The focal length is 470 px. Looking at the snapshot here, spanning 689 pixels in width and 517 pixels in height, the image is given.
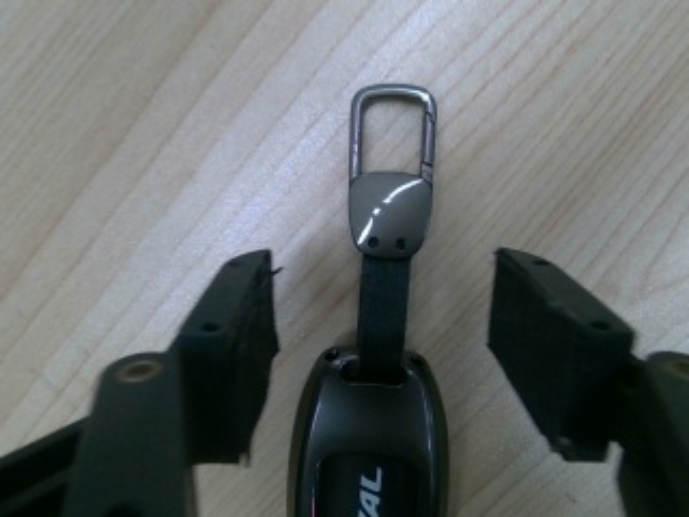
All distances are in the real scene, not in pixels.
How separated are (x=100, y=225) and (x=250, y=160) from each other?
47mm

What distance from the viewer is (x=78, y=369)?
13.6 cm

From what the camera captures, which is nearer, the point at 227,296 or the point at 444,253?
the point at 227,296

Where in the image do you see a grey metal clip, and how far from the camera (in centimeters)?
(392,151), 12.1 centimeters

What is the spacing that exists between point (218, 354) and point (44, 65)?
0.348 ft

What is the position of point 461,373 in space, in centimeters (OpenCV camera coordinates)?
(3.2, 3.2, 12.8)

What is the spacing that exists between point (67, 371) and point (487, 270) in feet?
0.407

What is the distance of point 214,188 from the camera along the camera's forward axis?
0.412 ft

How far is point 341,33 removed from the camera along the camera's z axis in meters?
0.118

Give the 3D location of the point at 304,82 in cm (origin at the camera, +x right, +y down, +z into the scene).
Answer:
(-1.0, -4.5, 12.0)

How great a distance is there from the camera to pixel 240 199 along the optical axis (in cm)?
12.6

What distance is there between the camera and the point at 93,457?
5.2 cm

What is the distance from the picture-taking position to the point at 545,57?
116 millimetres

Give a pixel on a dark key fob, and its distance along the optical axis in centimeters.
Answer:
(369, 429), 11.2 centimeters

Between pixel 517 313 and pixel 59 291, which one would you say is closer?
pixel 517 313

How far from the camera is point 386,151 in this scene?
122 mm

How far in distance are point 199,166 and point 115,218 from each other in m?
0.028

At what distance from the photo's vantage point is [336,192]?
0.124 meters

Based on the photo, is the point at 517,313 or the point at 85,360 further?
the point at 85,360
